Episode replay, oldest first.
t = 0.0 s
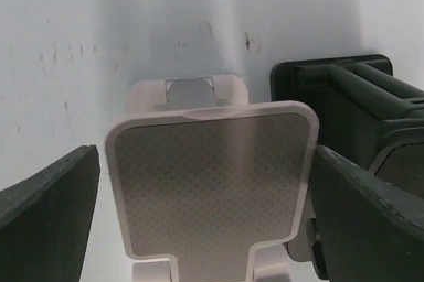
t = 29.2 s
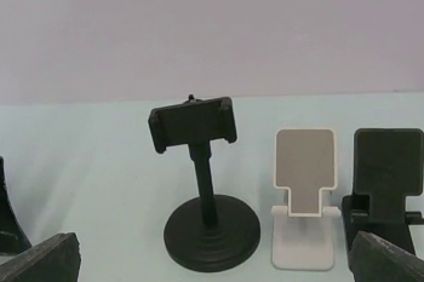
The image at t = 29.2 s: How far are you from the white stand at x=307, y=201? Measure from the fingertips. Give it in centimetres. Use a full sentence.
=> The white stand at x=307, y=201 sits 34.1 centimetres from the gripper's fingertips.
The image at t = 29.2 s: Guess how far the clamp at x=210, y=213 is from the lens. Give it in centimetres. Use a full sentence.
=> The estimated depth of the clamp at x=210, y=213 from the camera is 53.1 centimetres.
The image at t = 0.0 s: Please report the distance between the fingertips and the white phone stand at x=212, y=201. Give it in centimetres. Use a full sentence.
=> Measured at the fingertips, my distance to the white phone stand at x=212, y=201 is 1.6 centimetres.
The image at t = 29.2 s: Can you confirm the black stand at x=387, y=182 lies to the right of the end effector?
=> yes
